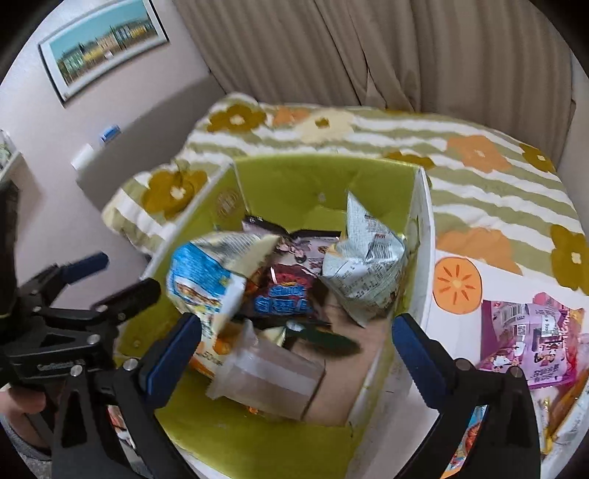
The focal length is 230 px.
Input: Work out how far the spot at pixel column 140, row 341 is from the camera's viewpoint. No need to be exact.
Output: about 20 cm
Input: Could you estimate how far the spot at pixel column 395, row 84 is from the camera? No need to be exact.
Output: about 79 cm
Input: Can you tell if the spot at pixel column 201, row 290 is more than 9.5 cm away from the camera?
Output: yep
